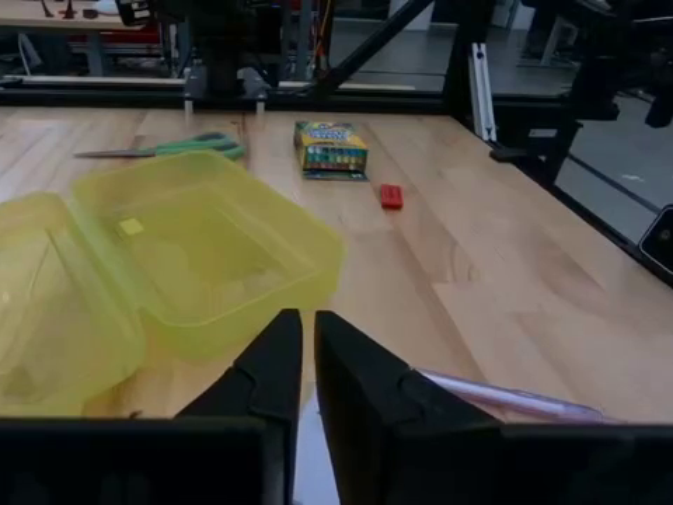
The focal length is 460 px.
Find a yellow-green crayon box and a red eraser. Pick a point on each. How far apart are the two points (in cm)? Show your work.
Yellow-green crayon box: at (332, 153), depth ≈ 50.8 cm
Red eraser: at (391, 194), depth ≈ 46.9 cm
Offset across the image ≈ 7.5 cm
Depth offset = 50.8 - 46.9 = 3.9 cm
Total distance = sqrt(offset across the image^2 + depth offset^2) = sqrt(7.5^2 + 3.9^2) = 8.5 cm
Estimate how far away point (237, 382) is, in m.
0.07
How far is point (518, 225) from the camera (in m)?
0.44
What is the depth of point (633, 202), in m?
2.36
